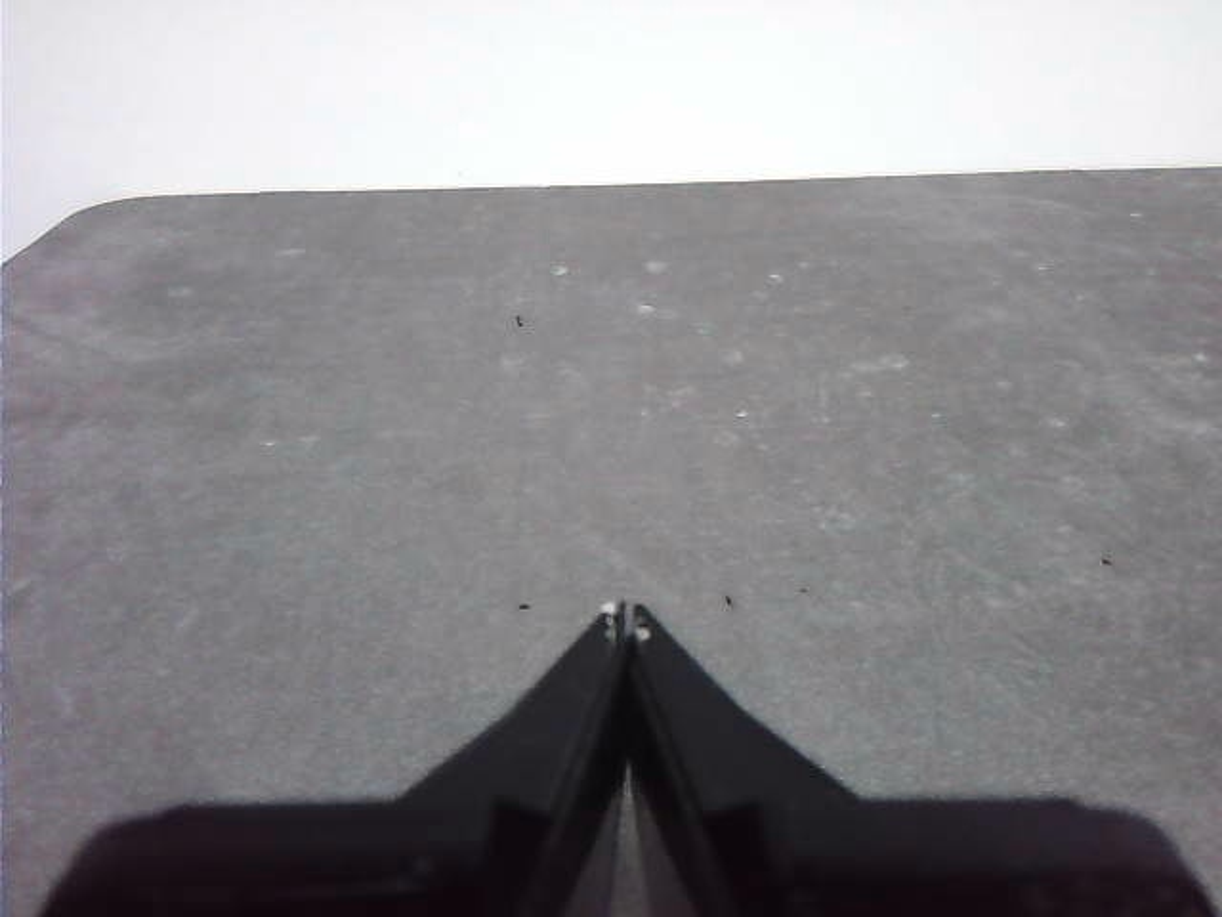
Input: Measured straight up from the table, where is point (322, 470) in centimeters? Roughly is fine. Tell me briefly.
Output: It's 0 cm up.
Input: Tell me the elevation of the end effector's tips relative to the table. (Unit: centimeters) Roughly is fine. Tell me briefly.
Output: The tips are 12 cm up.
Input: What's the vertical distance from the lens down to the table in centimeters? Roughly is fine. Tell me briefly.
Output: It's 21 cm up.
